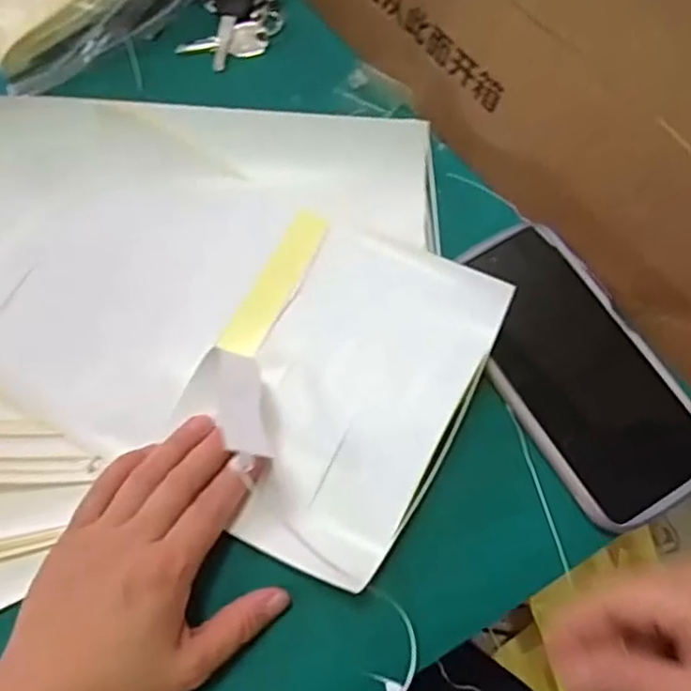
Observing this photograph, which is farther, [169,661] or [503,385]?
[503,385]

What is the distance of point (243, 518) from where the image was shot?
339mm

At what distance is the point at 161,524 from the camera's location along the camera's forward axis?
0.316m

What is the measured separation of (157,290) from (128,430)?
0.088m

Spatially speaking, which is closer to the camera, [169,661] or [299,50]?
[169,661]

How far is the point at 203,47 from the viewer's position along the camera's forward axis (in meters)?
0.454

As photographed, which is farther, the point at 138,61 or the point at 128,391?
the point at 138,61

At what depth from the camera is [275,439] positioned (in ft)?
1.144

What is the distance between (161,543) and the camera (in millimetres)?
309

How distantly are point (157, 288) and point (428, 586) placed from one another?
0.231 m

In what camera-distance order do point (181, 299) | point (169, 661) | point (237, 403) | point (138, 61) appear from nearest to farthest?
point (169, 661)
point (237, 403)
point (181, 299)
point (138, 61)

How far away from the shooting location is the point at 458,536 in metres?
0.348

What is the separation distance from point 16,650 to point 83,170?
26.5 centimetres

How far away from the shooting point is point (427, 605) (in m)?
0.334

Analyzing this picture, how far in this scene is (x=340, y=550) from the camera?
12.61 inches

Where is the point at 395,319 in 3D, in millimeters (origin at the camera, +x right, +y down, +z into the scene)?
(28, -14, 371)

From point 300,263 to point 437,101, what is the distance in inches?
5.78

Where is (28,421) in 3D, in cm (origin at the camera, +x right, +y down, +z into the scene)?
(-17.1, 4.1, 36.0)

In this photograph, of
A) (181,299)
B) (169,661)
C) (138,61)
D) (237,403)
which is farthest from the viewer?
(138,61)

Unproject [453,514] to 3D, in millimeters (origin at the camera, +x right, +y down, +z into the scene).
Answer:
(57, 89, 350)

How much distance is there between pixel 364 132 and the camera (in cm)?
41.6

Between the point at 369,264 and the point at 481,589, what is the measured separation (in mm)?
185

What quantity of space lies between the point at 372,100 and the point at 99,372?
24.4 cm
